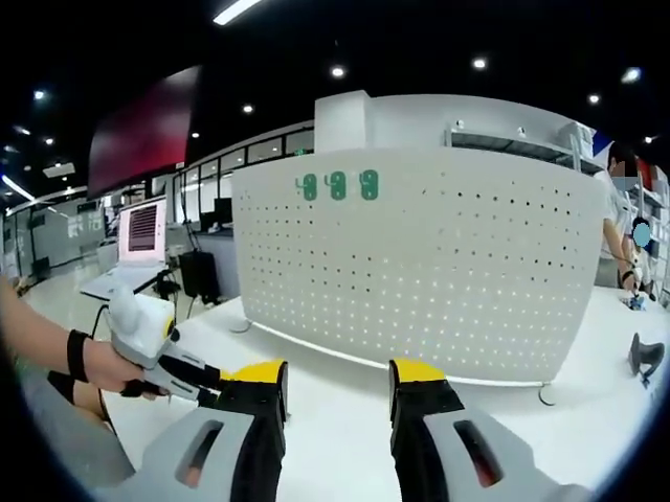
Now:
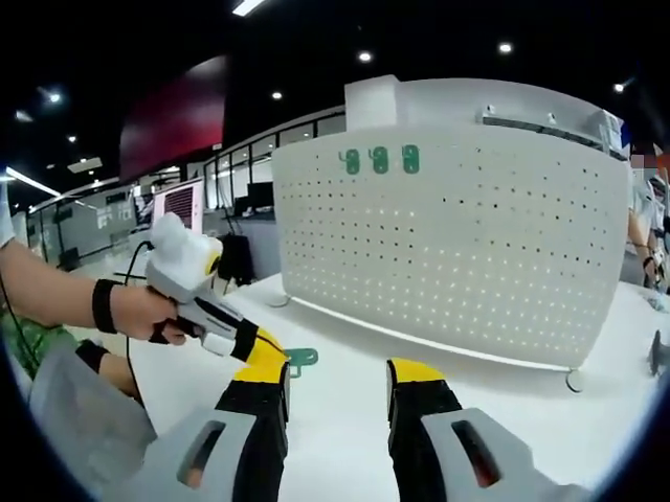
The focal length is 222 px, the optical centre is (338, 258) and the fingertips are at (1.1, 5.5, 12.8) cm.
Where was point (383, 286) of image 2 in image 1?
[342, 313]
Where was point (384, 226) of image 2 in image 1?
[342, 254]
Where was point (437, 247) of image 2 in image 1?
[396, 274]
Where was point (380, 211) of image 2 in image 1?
[337, 239]
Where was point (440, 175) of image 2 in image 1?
[401, 200]
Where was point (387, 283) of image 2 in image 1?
[346, 311]
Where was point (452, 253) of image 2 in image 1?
[412, 280]
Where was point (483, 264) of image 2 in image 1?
[445, 290]
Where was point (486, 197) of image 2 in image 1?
[450, 220]
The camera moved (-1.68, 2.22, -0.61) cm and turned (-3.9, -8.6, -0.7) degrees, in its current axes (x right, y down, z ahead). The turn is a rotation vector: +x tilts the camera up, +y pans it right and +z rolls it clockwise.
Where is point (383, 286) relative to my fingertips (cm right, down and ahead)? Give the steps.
Same point in image 1: (342, 313)
Lens distortion: too large to triangulate
Depth by eye ≈ 38.8 cm
Right of the camera ≈ 8.1 cm
Down from the camera ≈ 4.8 cm
From the fingertips = (right, down, depth) - fingertips = (8.1, 4.8, 38.8) - (1.1, 5.5, 12.8) = (7.0, -0.7, 26.0) cm
Between the fingers? no
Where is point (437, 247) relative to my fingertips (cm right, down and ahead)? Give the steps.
Same point in image 1: (396, 274)
Lens distortion: too large to triangulate
Depth by eye ≈ 31.3 cm
Right of the camera ≈ 15.0 cm
Down from the camera ≈ -1.8 cm
From the fingertips = (right, down, depth) - fingertips = (15.0, -1.8, 31.3) - (1.1, 5.5, 12.8) = (13.9, -7.3, 18.5) cm
Between the fingers? no
